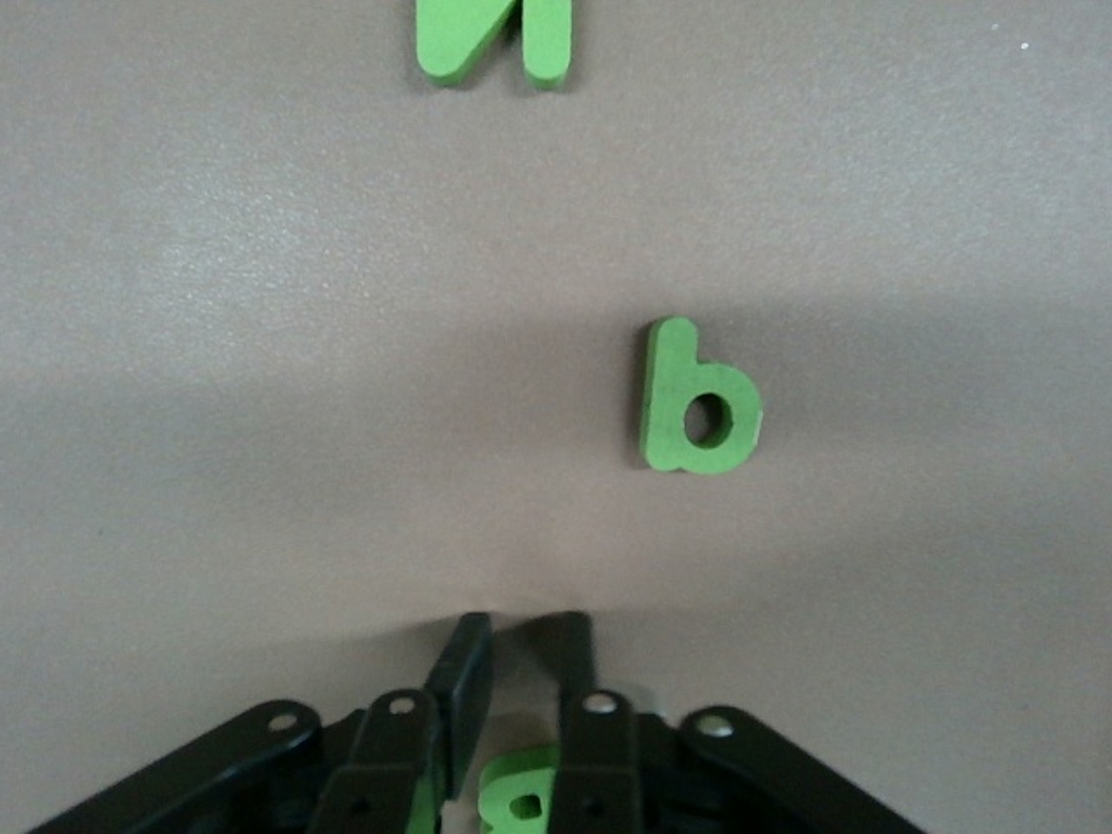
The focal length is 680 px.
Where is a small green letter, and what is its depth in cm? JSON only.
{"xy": [678, 377], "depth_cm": 14.0}
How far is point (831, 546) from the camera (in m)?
0.16
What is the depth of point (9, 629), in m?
0.15
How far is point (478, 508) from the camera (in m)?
0.15
